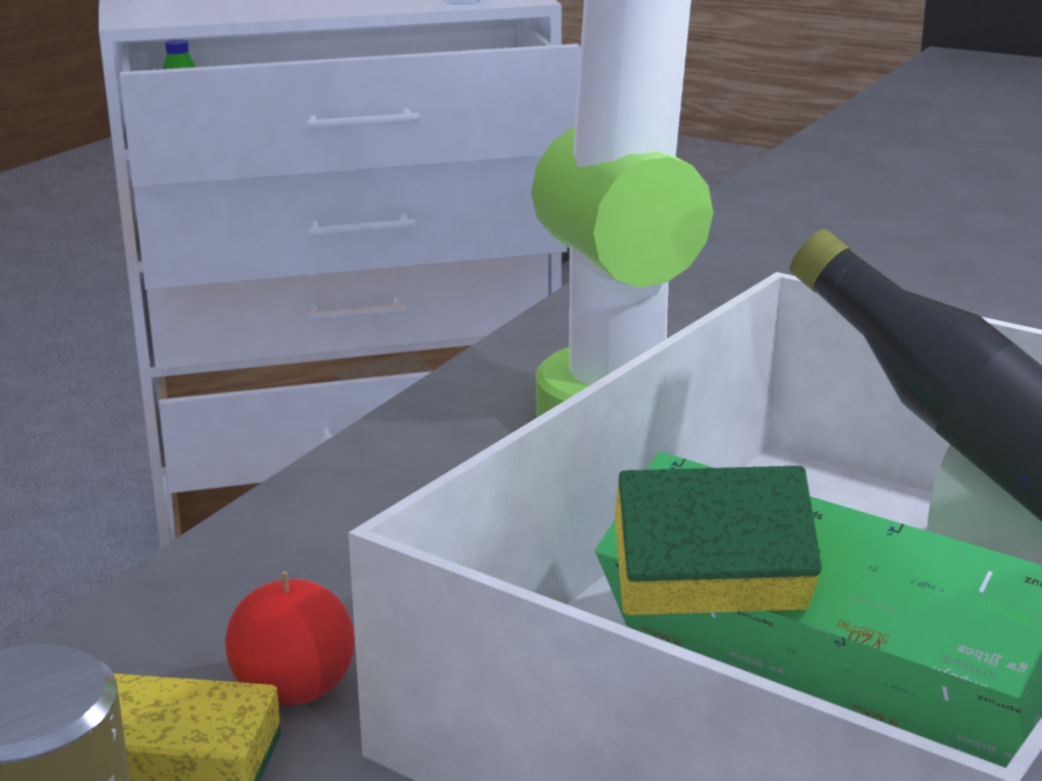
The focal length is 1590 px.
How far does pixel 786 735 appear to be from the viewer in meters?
0.590

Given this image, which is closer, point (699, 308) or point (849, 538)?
point (849, 538)

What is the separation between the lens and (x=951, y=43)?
210.6cm

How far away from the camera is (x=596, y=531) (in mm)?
869

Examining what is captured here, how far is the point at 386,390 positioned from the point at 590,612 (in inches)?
53.98

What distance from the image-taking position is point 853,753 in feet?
1.884

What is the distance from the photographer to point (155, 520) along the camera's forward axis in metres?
2.470

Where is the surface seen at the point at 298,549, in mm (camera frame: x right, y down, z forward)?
(-129, 92, 924)

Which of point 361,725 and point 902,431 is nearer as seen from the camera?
point 361,725

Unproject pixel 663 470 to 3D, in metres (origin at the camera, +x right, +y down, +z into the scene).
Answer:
(0.066, 0.037, 0.731)

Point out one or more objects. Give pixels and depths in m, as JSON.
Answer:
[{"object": "box", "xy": [887, 631], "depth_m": 0.713}]

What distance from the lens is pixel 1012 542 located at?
83.7cm

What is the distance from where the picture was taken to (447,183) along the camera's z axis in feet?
6.794

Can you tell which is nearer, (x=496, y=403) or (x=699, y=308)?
(x=496, y=403)

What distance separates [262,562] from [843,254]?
1.206 feet

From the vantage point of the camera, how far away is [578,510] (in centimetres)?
84.8

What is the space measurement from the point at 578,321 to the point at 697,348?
13.9cm

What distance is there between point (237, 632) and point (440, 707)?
0.396ft
